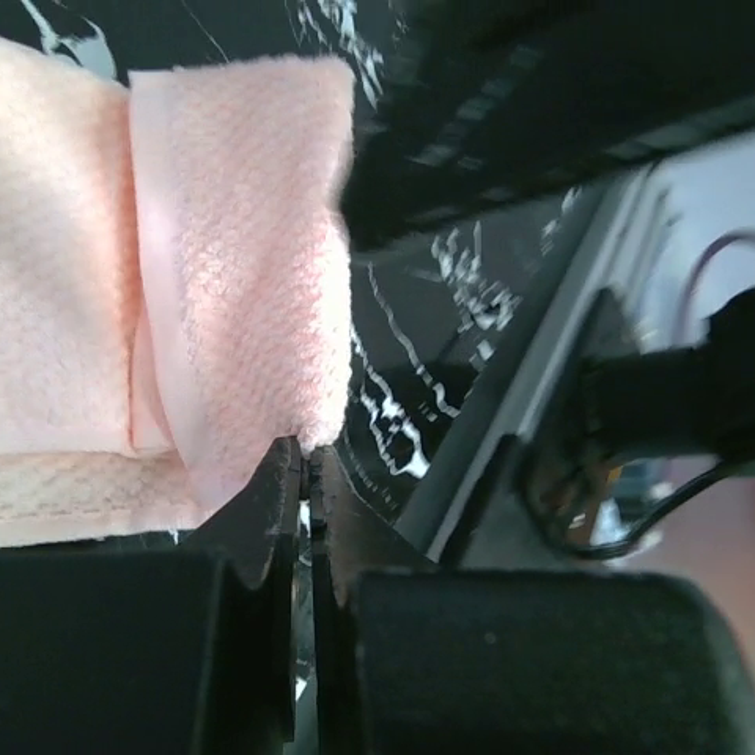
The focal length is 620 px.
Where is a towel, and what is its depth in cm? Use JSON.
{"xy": [81, 299], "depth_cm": 16.2}
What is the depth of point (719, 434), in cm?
30.0
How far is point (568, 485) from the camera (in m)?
0.337
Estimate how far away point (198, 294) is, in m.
0.160
